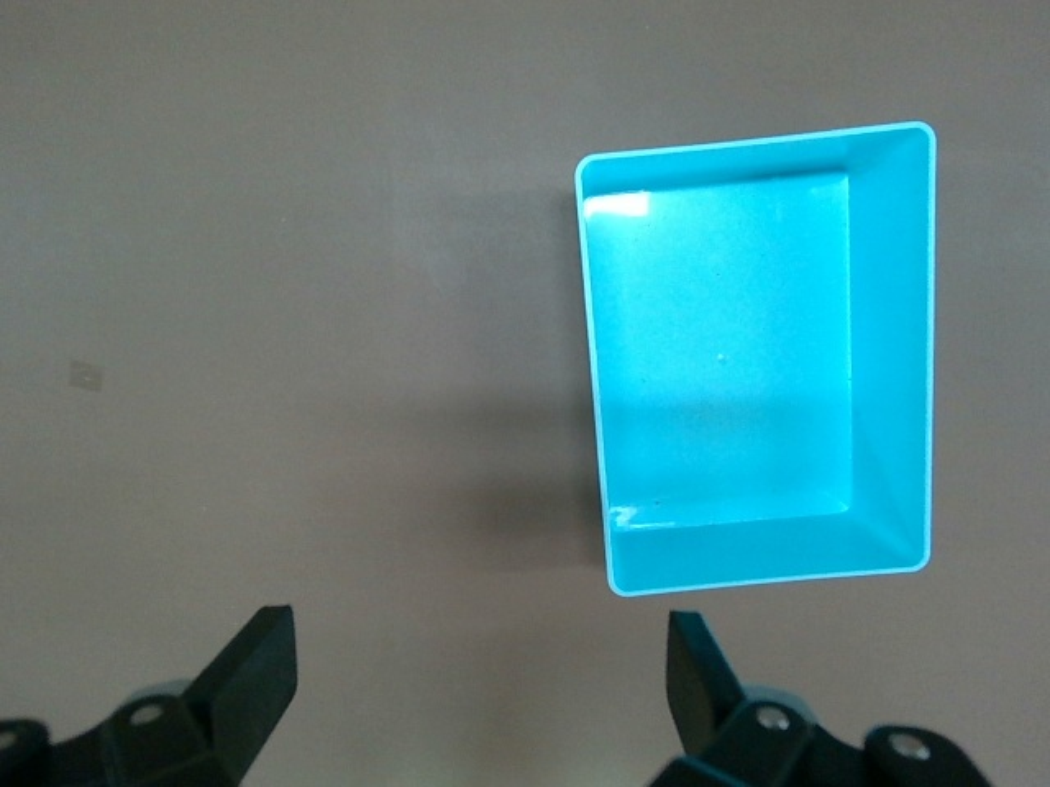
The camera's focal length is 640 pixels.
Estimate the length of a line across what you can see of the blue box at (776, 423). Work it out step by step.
Physical size ≈ 32.0 cm
Opposite edges: (753, 139), (789, 579)
Size in the image = √((789 - 753)² + (579 - 139)²) = 441 px
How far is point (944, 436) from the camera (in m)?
0.555
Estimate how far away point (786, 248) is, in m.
0.533
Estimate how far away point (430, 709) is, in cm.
60.7
